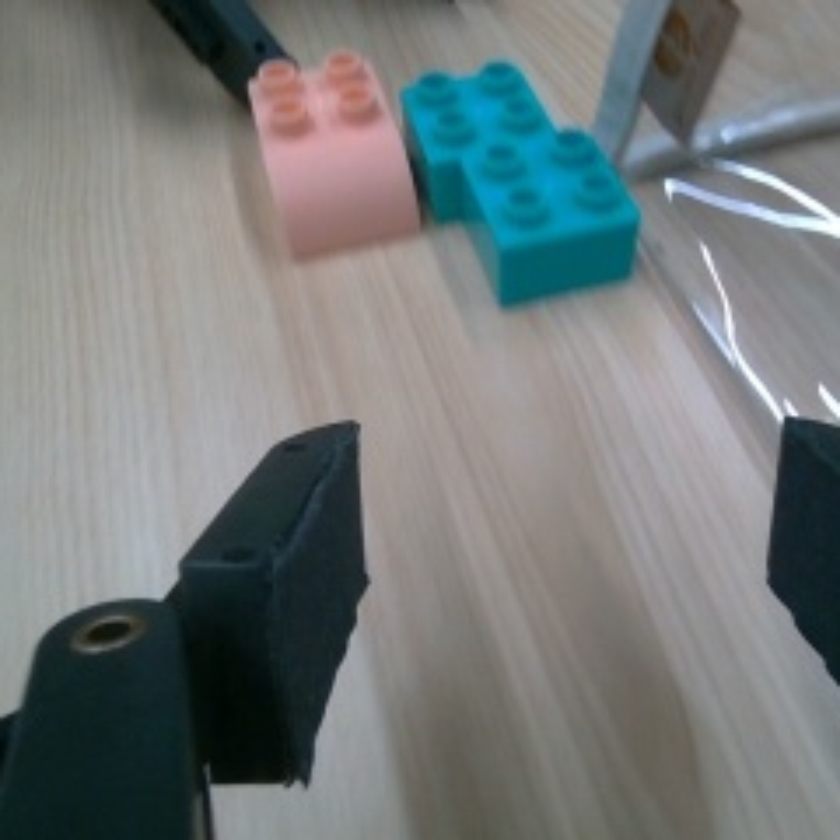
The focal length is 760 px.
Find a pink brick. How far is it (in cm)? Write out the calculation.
Location: (323, 120)
Endpoints: (268, 164), (398, 136)
Size in the image = √((398 − 268)² + (164 − 136)²) = 133 px
True size ≈ 3.0 cm
Depth = focal length × true size ÷ size in the image = 760 × 3.0 ÷ 133 = 17.1 cm
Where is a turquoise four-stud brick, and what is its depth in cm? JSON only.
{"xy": [519, 180], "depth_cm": 16.5}
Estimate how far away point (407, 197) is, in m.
0.176
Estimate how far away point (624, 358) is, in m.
0.161
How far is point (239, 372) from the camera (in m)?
0.160
